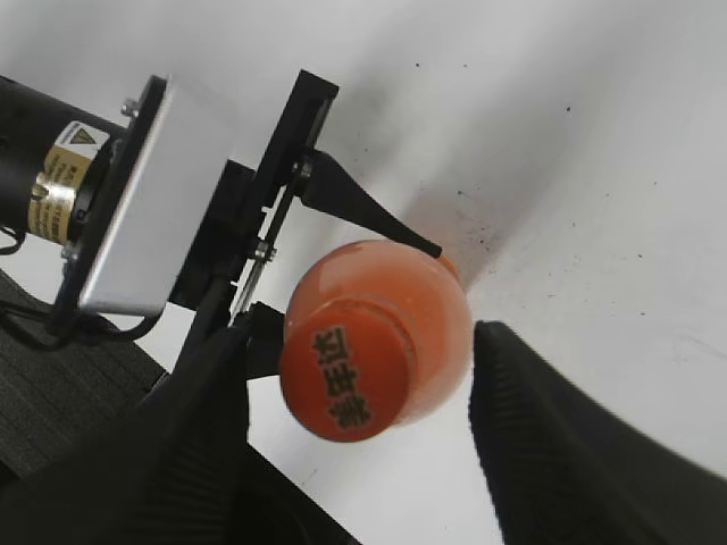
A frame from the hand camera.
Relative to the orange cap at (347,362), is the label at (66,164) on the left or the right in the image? left
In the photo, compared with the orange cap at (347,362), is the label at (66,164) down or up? up
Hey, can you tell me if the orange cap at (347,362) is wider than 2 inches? no
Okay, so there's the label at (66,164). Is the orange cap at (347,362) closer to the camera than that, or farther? closer
